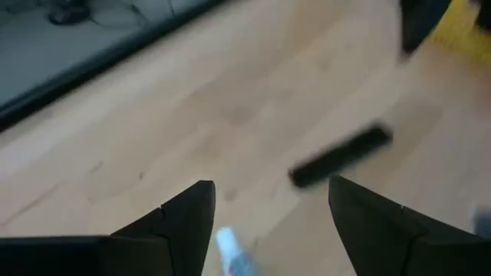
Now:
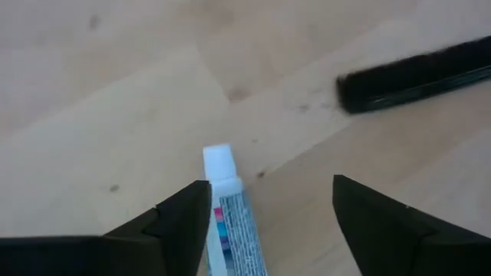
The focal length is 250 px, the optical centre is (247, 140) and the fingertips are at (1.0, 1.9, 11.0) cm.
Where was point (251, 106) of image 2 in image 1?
[241, 200]
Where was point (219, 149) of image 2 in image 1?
[225, 231]
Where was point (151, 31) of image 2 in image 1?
[174, 171]
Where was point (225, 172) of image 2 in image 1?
[232, 247]
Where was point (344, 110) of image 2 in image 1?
[297, 187]
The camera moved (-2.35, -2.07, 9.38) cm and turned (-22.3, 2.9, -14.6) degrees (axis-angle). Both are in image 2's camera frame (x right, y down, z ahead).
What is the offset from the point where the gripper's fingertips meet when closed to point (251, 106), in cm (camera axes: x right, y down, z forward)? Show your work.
Same point in image 1: (241, 200)
Lens distortion: small
Without the rotation = (241, 200) rotated by (22.3, -2.9, 14.6) degrees = (226, 97)
Shift in x = 226 − 251 = -25 px
Pixels from centre = 226 − 247 = -21 px
Depth = (focal length × move right − pixels from centre × move ahead) ÷ shift = (250 × (-2.35) − (-21) × 9.38) ÷ (-25) = (-587.5 − (-196.98)) ÷ (-25) = -390.52 ÷ (-25) = 15.6 cm
Right of the camera = (x − centre x) × depth ÷ focal length = (251 − 247) × 15.6 ÷ 250 = 0.2 cm
Down from the camera = (y − centre y) × depth ÷ focal length = (106 − 140) × 15.6 ÷ 250 = -2.1 cm
Offset = (right, down, depth) − fingertips = (0.2, -2.1, 15.6) − (1.0, 1.9, 11.0) = (-0.8, -4.0, 4.6) cm
Between the fingers? no
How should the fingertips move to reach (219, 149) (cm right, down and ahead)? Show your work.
Same point in image 1: (225, 231)
Lens distortion: small
Without the rotation = (225, 231) rotated by (22.3, -2.9, 14.6) degrees = (205, 122)
Shift in y = 122 − 149 = -27 px
Pixels from centre = 122 − 140 = -18 px
Depth = (focal length × move down − pixels from centre × move ahead) ÷ shift = (250 × (-2.07) − (-18) × 9.38) ÷ (-27) = (-517.5 − (-168.84)) ÷ (-27) = -348.66 ÷ (-27) = 12.9 cm
Right of the camera = (x − centre x) × depth ÷ focal length = (219 − 247) × 12.9 ÷ 250 = -1.4 cm
Down from the camera = (y − centre y) × depth ÷ focal length = (149 − 140) × 12.9 ÷ 250 = 0.5 cm
Offset = (right, down, depth) − fingertips = (-1.4, 0.5, 12.9) − (1.0, 1.9, 11.0) = (-2.4, -1.4, 1.9) cm
Between the fingers? no
